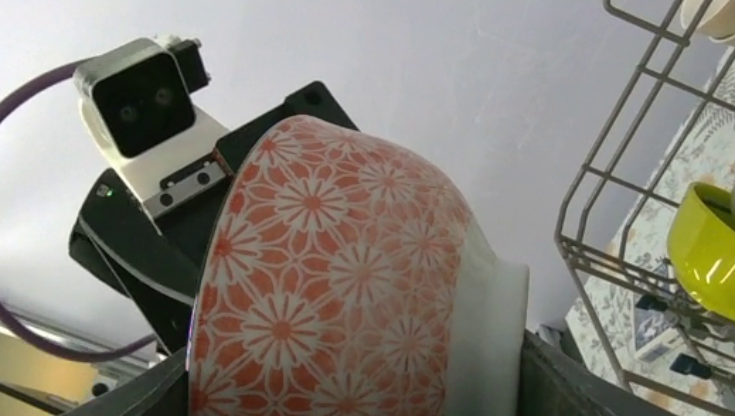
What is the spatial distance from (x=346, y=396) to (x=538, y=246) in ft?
2.529

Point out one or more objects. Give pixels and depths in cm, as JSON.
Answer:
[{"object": "bowl", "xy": [332, 367], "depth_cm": 10.2}]

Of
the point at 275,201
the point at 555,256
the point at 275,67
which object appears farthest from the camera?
the point at 555,256

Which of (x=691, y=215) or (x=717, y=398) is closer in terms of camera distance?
(x=691, y=215)

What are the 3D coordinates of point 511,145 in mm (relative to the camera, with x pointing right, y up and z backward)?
(185, 80, -794)

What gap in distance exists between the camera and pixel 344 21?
2.500ft

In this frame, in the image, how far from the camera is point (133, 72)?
28.1cm

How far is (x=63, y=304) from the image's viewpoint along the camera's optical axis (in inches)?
36.32

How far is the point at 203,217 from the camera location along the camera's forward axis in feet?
0.943

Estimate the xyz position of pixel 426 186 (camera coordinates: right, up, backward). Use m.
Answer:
(0.012, 0.004, -0.129)

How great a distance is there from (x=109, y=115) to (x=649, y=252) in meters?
0.586

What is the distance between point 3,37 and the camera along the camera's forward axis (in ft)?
2.627

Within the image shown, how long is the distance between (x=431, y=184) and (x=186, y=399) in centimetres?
6.4

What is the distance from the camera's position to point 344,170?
4.87 inches

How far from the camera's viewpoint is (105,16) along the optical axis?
2.567 feet

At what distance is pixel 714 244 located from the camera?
345 millimetres

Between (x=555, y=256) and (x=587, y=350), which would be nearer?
(x=587, y=350)

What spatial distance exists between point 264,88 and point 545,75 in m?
0.352
